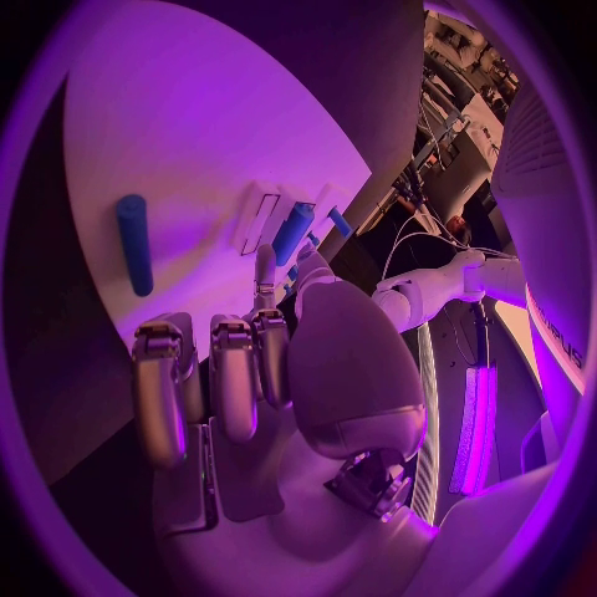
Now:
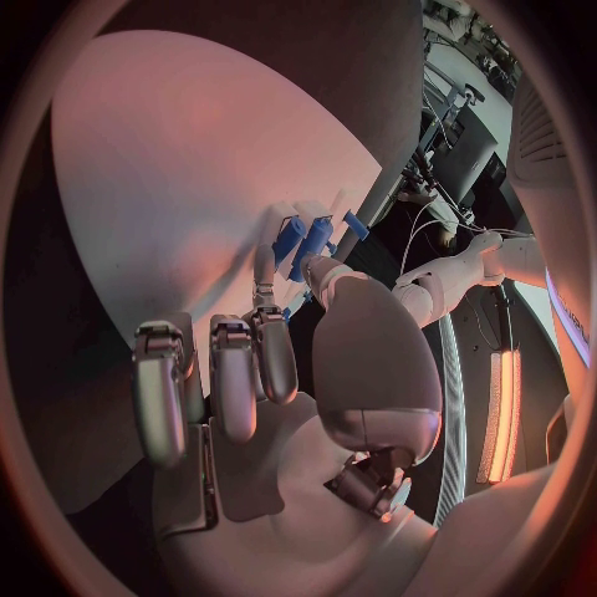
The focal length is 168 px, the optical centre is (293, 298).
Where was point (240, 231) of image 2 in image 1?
[223, 202]
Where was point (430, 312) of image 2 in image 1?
[409, 319]
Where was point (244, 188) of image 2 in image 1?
[230, 158]
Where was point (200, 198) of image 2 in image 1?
[188, 159]
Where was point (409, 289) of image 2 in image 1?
[389, 294]
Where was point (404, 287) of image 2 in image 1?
[384, 292]
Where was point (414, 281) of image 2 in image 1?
[394, 287]
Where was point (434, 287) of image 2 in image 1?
[413, 295]
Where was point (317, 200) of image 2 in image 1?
[302, 187]
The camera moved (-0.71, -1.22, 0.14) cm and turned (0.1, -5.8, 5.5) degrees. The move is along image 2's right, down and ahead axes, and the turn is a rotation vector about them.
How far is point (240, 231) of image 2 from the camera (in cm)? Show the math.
In image 1: (223, 202)
Lens distortion: too large to triangulate
Estimated depth ≈ 10.2 cm
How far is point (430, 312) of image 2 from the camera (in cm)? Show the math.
In image 1: (409, 319)
Lens distortion: too large to triangulate
Estimated depth ≈ 28.1 cm
